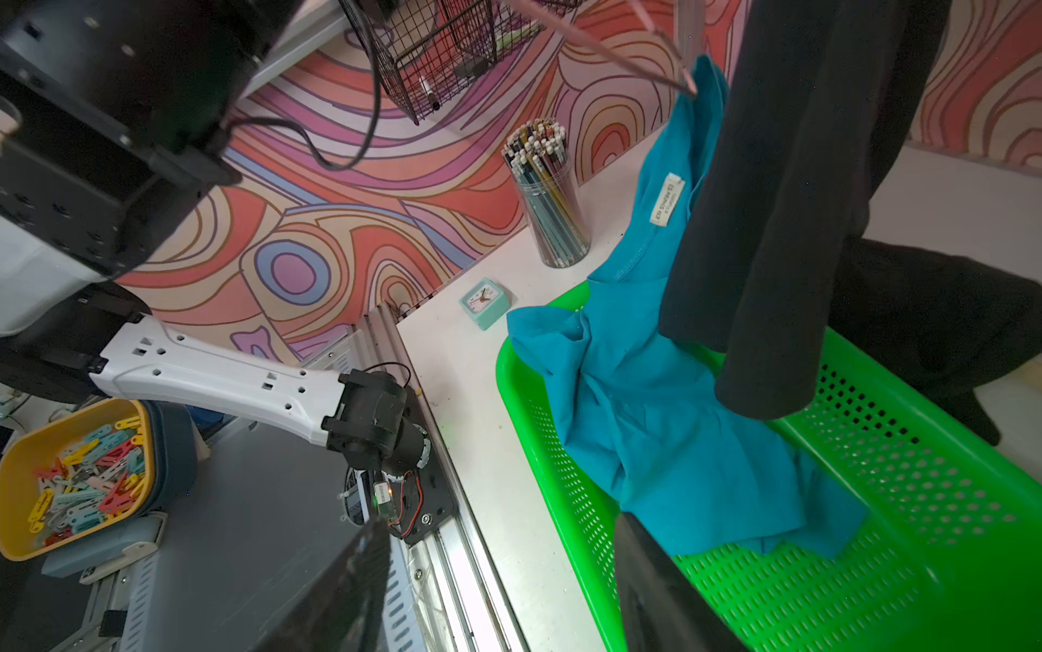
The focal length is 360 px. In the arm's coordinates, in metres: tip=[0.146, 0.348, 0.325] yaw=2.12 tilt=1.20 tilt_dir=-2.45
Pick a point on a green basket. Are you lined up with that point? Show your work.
Green basket: pixel (935, 580)
Spot straight below the gripper: (622, 626)
Offset right in the image ≈ 0.227 m
Offset up in the image ≈ 0.023 m
Image right, in the arm's axes = (cos(yaw), sin(yaw)) = (cos(2.12), sin(2.12)) = (-0.522, 0.853)
Image up, in the arm's axes = (-sin(yaw), cos(yaw)) = (-0.853, -0.522)
Move = offset right × image right + offset up × image up = 0.227 × (-0.522, 0.853) + 0.023 × (-0.853, -0.522) = (-0.138, 0.182) m
Target = tip + move = (0.146, 0.348) + (-0.138, 0.182) = (0.008, 0.530) m
Length of the move = √((-0.138)² + 0.182²) = 0.228 m
Lined up (within 0.02 m)? 0.228 ≥ 0.02, so no
